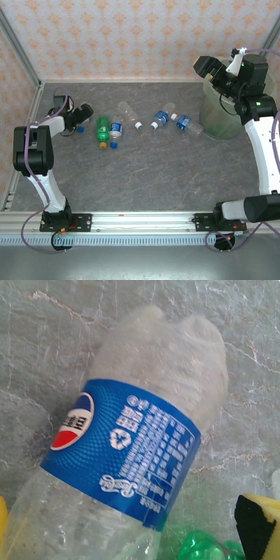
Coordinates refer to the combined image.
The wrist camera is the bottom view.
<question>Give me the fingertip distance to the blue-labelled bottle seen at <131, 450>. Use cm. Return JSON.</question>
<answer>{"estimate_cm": 3.0}</answer>
